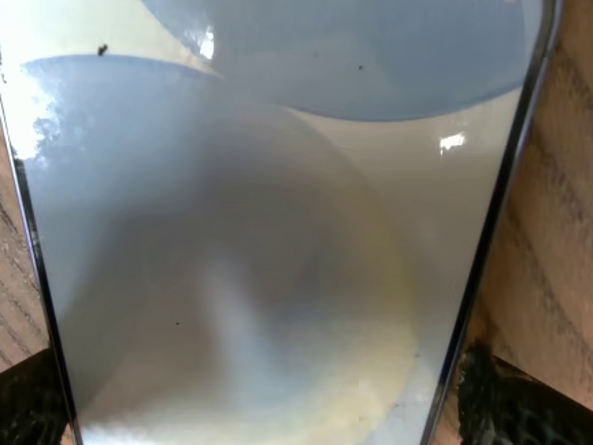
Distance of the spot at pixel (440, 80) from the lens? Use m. 0.070 m
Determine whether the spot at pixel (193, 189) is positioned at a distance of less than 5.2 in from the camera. yes
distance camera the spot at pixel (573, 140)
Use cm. 7.5 cm
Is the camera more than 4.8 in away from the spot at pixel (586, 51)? no
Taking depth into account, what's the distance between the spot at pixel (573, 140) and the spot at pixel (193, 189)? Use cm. 6.4 cm
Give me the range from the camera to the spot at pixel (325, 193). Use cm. 7.7 cm
